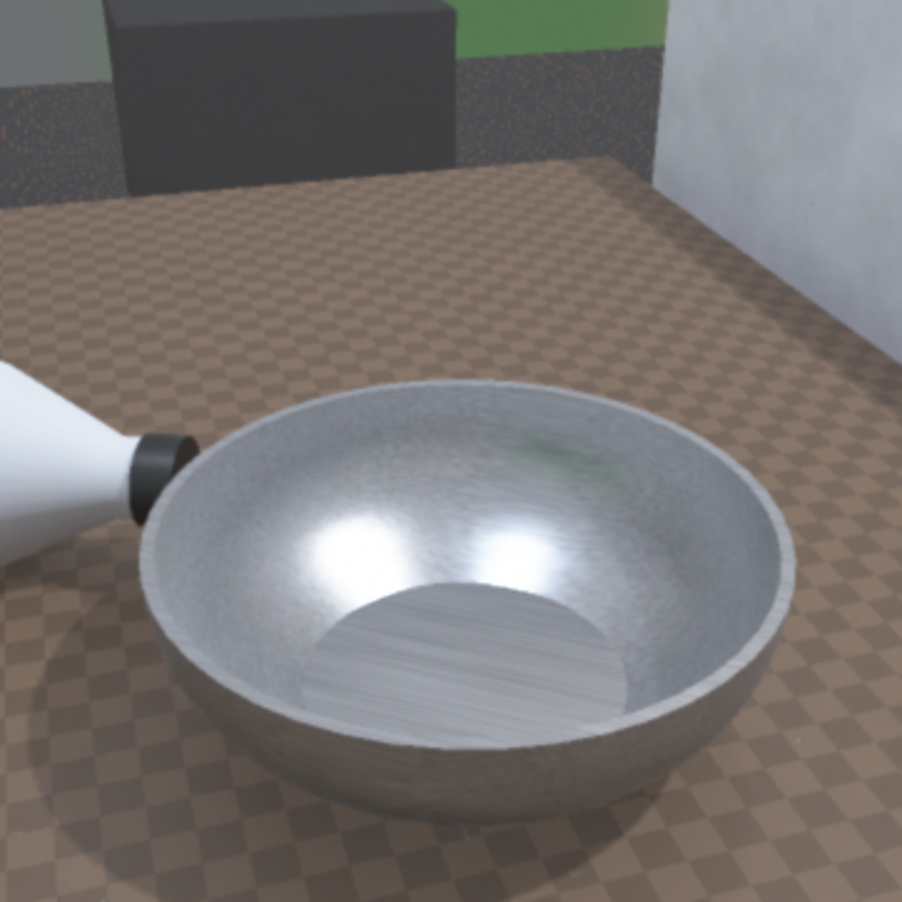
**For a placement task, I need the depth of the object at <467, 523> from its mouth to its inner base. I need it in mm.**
about 53 mm

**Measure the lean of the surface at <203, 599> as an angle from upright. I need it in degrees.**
about 33 deg

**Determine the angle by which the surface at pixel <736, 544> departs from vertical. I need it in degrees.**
about 16 deg

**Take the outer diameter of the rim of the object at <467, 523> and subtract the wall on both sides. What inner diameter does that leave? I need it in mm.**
about 163 mm

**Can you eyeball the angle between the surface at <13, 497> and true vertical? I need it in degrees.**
about 11 deg

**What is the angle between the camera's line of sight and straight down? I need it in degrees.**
about 60 deg

